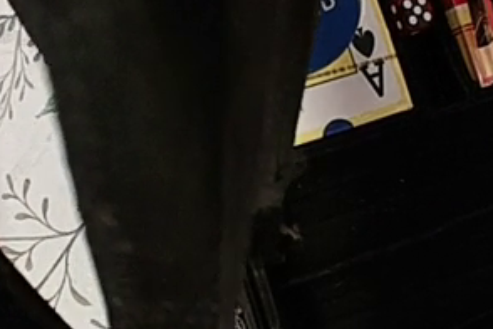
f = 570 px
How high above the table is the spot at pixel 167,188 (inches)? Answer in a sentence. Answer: It's 7.8 inches up.
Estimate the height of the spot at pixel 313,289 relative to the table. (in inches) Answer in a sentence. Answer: Its height is 0.8 inches.
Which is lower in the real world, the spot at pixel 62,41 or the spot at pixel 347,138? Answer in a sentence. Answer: It's the spot at pixel 347,138.
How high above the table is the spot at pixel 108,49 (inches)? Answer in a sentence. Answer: It's 8.0 inches up.
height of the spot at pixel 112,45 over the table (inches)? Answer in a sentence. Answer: It's 8.0 inches up.
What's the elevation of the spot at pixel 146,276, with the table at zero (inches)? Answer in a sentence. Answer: It's 7.5 inches up.
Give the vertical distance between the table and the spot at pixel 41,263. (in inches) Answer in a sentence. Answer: Its height is 0.0 inches.
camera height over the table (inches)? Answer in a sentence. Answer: It's 9.1 inches up.
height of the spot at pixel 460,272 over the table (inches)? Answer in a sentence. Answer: Its height is 0.6 inches.
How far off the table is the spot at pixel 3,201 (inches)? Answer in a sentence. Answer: It's 0.0 inches up.
